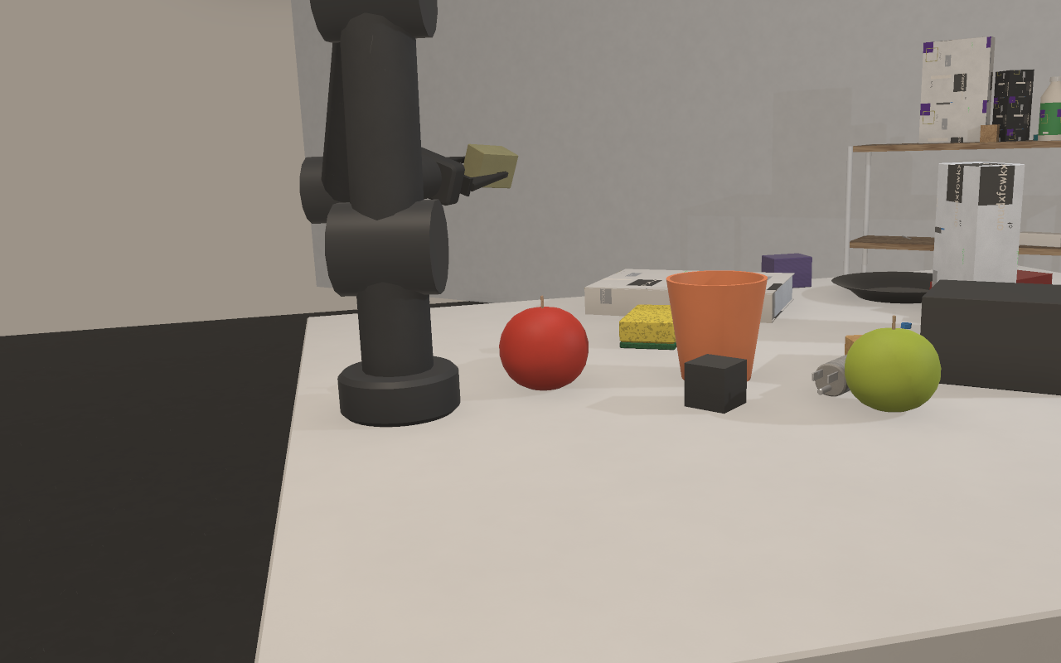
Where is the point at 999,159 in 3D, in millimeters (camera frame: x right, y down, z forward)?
(1922, -705, 3717)

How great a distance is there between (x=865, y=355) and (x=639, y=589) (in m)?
0.317

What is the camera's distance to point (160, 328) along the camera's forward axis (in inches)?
199.91

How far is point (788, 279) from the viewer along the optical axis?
1101 millimetres

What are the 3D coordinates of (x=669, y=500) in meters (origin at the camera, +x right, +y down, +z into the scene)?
(0.081, 0.099, 0.530)

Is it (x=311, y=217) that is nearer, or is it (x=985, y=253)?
(x=985, y=253)

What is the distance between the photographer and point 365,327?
69.7 centimetres

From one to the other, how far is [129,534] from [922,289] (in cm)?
202.9

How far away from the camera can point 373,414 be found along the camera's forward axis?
26.91 inches

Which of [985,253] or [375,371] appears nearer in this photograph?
[375,371]

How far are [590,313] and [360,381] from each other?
0.453 metres

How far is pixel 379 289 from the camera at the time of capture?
2.240 ft

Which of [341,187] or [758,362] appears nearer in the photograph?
[758,362]

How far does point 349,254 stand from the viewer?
67.0 cm

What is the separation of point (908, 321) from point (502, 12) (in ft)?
14.536

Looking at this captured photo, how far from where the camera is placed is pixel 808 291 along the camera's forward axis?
46.65 inches

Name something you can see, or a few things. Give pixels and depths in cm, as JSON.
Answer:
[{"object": "box", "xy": [977, 221], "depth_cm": 83.5}, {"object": "cup", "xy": [716, 313], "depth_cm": 74.0}]

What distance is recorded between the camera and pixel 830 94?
4.061m
